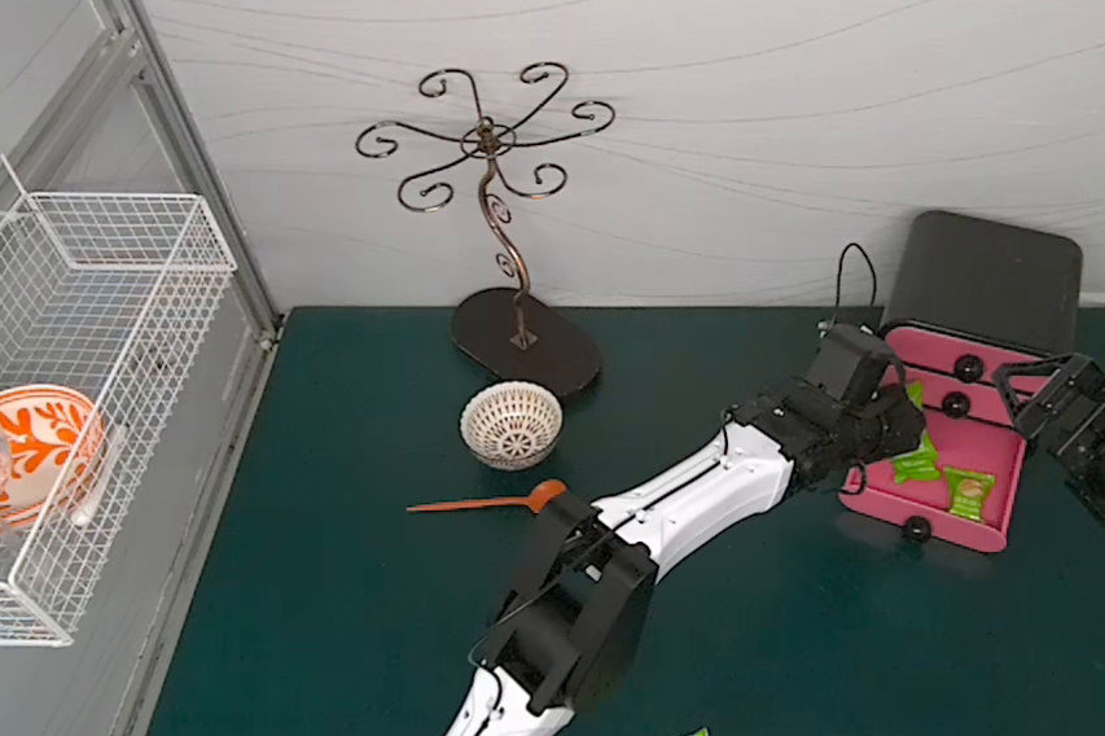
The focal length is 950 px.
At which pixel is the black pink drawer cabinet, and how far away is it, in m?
(978, 298), 1.043 m
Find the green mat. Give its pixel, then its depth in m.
(789, 728), 0.894 m
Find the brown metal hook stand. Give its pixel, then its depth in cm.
(522, 336), 119.1 cm
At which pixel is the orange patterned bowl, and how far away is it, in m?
(53, 438), 0.687 m
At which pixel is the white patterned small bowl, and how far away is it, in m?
(509, 426), 1.104 m
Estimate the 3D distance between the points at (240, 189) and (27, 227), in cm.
35.4
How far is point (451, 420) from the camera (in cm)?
106.1
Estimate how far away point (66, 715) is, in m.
0.864
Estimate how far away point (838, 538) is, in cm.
106.7
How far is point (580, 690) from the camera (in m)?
0.625
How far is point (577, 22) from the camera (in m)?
0.977
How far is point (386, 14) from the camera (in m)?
0.966
